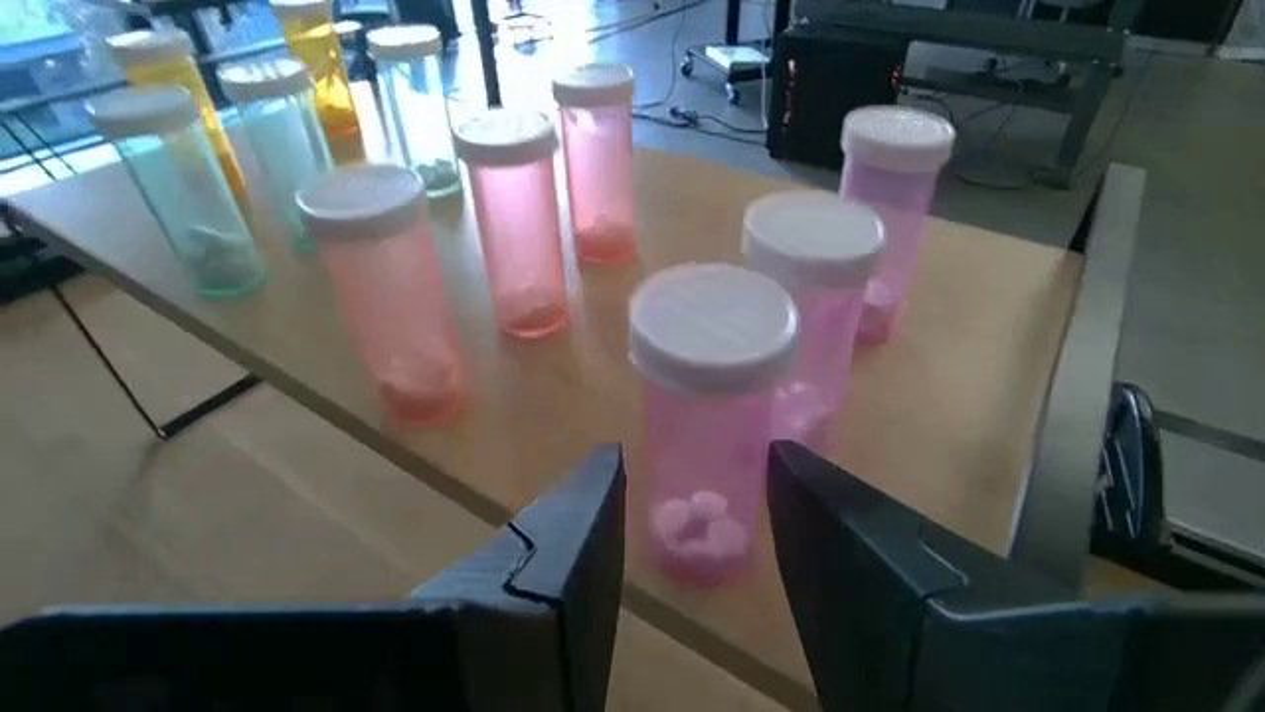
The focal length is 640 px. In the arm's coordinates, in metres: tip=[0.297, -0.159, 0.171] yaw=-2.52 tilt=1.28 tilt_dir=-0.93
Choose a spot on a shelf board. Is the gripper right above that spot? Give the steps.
Shelf board: at (949, 396)
Where the gripper would land: (707, 466)
Error right in the picture ≈ 0.071 m
Error up in the picture ≈ 0.058 m
Picture right, in the arm's axes = (cos(yaw), sin(yaw)) = (cos(-2.52), sin(-2.52)) = (-0.813, -0.582)
Picture up, in the arm's axes = (-sin(yaw), cos(yaw)) = (0.582, -0.813)
Move = error right * picture right + error up * picture up = 0.071 * (-0.813, -0.582) + 0.058 * (0.582, -0.813) = (-0.024, -0.088) m
New position = tip + move = (0.297, -0.159) + (-0.024, -0.088) = (0.273, -0.247) m
Length of the move = sqrt((-0.024)^2 + (-0.088)^2) = 0.091 m
Lined up (within 0.02 m)? 0.091 >= 0.02, so no
